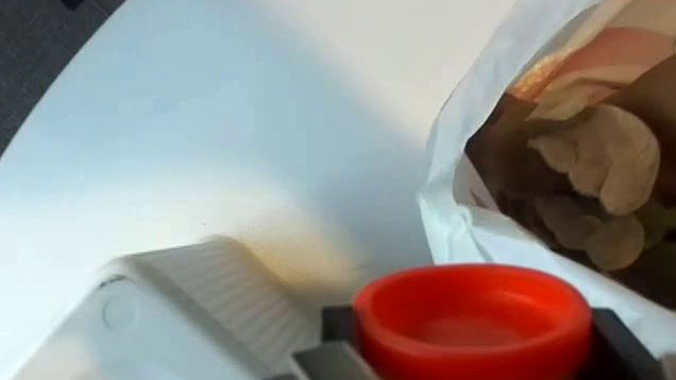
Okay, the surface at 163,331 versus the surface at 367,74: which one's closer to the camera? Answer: the surface at 163,331
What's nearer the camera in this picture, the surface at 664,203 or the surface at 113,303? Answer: the surface at 113,303
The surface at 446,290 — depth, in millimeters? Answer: 167mm
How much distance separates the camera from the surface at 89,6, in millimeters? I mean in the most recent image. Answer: 1240mm
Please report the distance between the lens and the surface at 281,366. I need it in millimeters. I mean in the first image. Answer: 294mm
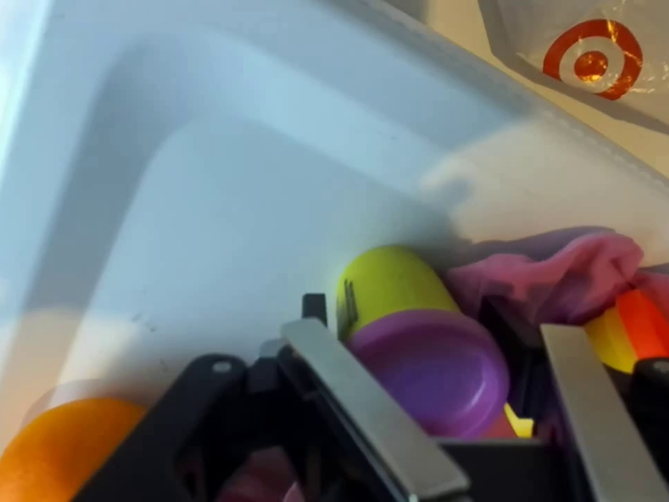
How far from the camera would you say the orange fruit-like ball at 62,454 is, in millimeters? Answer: 168mm
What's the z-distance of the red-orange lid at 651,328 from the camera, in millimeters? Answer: 163mm
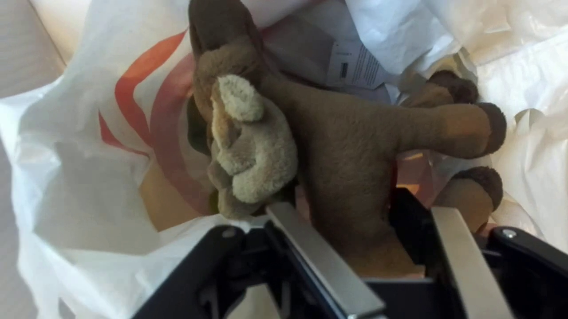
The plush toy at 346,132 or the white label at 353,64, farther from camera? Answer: the white label
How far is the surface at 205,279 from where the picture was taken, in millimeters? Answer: 88mm
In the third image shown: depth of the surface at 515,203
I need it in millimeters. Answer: 225mm
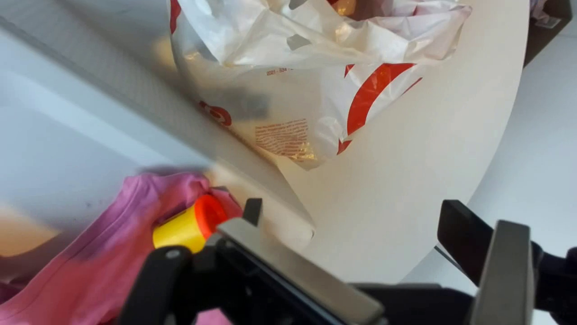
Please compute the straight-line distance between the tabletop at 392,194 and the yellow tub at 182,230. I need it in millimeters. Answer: 488mm
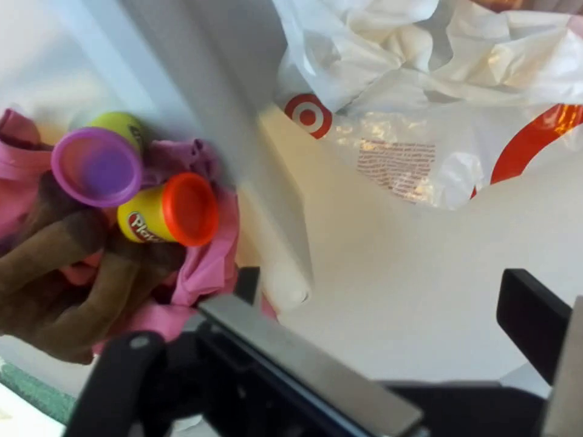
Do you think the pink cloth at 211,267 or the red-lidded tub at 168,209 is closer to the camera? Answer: the red-lidded tub
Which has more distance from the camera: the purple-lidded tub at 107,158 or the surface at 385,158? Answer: the surface at 385,158
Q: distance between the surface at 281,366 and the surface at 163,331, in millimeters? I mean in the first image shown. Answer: 46mm
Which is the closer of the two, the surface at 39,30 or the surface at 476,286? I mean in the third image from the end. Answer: the surface at 476,286
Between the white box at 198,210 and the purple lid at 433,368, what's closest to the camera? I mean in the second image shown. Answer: the purple lid
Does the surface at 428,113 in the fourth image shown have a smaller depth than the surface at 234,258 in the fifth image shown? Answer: no
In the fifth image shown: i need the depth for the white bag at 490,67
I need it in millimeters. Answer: 277mm
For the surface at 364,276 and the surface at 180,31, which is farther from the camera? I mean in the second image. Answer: the surface at 364,276
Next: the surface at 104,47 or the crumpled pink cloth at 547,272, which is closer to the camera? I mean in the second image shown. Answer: the surface at 104,47
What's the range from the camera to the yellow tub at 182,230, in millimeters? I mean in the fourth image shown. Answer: 277mm
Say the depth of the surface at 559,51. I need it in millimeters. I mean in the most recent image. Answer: 273mm
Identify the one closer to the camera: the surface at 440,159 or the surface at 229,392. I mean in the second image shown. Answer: the surface at 229,392
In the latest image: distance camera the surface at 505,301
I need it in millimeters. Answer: 158mm
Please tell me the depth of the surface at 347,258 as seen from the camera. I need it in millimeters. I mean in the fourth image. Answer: 698mm
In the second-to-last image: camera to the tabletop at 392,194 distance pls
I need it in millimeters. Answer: 665mm
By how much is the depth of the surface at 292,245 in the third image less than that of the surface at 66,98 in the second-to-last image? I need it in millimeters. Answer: 132mm
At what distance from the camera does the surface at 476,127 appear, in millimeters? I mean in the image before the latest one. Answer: 674mm
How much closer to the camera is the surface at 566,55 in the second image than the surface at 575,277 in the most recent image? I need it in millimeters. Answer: 388mm
